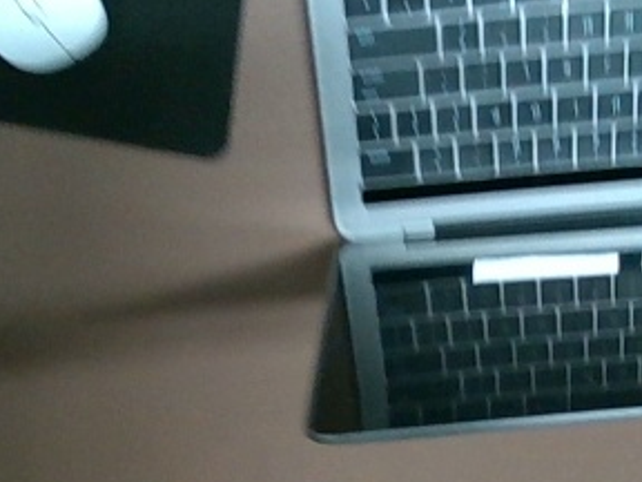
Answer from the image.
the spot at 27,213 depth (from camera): 44 centimetres
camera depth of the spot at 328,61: 40 centimetres
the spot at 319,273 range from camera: 45 centimetres
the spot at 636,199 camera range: 42 centimetres
